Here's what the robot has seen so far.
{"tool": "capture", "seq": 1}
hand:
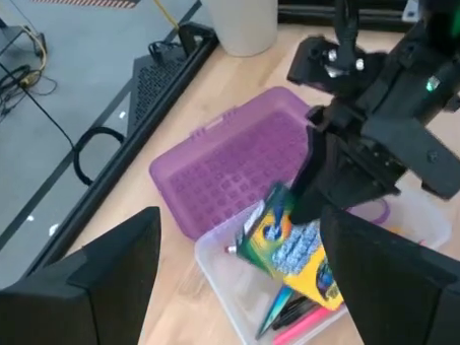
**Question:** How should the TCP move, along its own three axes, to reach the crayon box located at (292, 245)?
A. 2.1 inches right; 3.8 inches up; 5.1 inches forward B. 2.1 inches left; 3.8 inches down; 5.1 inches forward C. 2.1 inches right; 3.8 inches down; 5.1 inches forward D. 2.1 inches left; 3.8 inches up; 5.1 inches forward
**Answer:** C.

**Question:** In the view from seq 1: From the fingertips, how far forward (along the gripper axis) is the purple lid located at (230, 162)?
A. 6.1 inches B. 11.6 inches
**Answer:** B.

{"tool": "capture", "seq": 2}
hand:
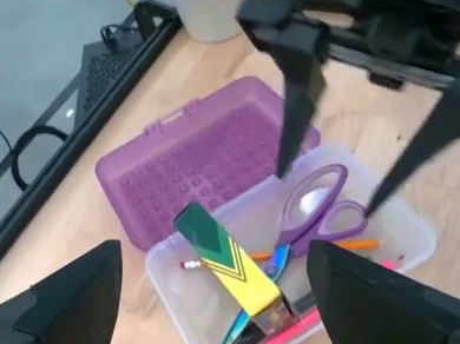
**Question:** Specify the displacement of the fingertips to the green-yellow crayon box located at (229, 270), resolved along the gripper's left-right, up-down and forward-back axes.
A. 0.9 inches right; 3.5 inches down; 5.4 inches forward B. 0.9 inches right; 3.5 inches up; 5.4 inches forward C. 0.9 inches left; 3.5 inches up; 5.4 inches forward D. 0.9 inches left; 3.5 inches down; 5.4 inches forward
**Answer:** A.

